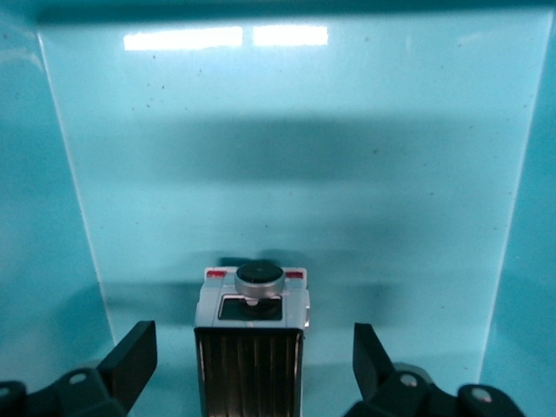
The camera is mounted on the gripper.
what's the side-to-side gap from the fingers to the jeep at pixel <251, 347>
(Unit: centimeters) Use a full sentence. The off-center distance of the jeep at pixel <251, 347> from the gripper centerline is 0.1 centimeters to the left.
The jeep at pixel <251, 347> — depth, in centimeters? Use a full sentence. Seen from the camera, the jeep at pixel <251, 347> lies at a depth of 13.6 centimeters.
